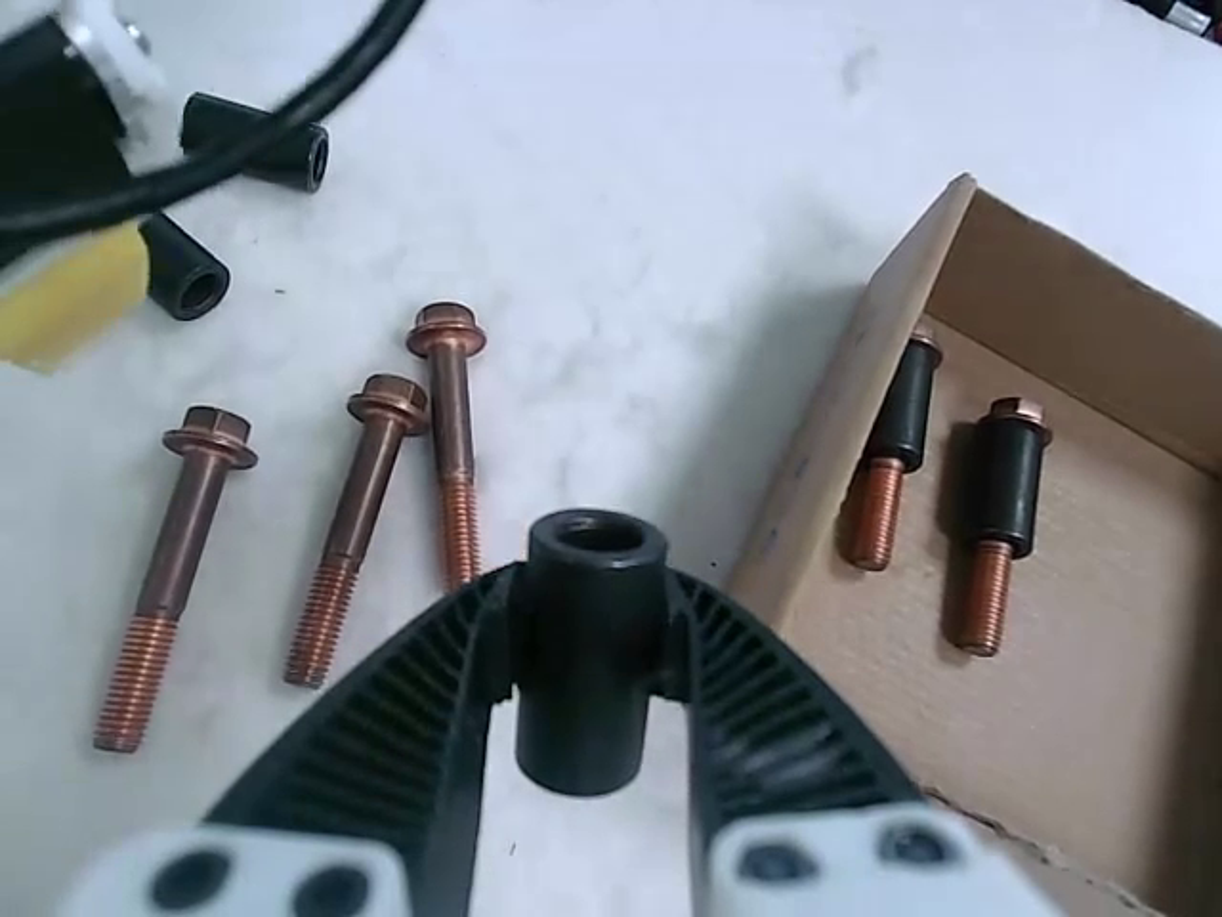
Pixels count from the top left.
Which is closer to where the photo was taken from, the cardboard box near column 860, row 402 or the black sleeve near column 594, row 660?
The black sleeve

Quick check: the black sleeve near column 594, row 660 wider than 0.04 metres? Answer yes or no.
No

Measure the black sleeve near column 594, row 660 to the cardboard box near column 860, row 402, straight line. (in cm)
~11.3 centimetres

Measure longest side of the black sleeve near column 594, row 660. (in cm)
~4.2 centimetres

